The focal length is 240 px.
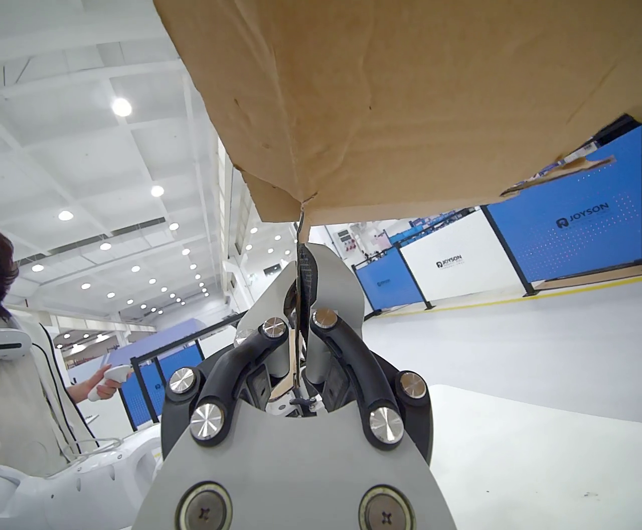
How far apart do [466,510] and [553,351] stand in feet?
5.930

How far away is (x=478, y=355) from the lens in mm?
1792

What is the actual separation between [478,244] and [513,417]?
284.4 cm

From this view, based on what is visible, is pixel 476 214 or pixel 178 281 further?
pixel 178 281

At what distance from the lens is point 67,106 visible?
259.2cm

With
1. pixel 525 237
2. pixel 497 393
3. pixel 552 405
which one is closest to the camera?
pixel 552 405

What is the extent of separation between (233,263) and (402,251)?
3.895 m

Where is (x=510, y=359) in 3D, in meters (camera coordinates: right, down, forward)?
(1.455, 0.658, 1.563)

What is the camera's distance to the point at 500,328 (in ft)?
6.521

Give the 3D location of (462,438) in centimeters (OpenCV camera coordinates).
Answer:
(28.4, 30.4, 39.7)

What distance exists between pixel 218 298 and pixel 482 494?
6.307 meters

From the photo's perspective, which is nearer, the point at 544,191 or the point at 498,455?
the point at 498,455

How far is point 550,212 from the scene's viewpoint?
1971mm

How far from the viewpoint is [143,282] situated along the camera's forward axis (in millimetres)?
5849

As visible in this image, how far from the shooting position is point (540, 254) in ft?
7.035

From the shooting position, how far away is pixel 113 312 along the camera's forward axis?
5846 millimetres

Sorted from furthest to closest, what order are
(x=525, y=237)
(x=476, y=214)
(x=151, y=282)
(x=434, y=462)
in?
(x=151, y=282) > (x=476, y=214) > (x=525, y=237) > (x=434, y=462)

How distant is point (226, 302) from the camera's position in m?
5.963

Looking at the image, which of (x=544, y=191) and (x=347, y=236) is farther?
(x=347, y=236)

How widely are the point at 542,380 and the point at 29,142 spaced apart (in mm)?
5238

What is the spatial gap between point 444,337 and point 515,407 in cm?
229.2

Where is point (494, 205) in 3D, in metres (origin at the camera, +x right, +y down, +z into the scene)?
(2.014, -0.603, 2.369)

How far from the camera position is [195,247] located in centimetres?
587.3
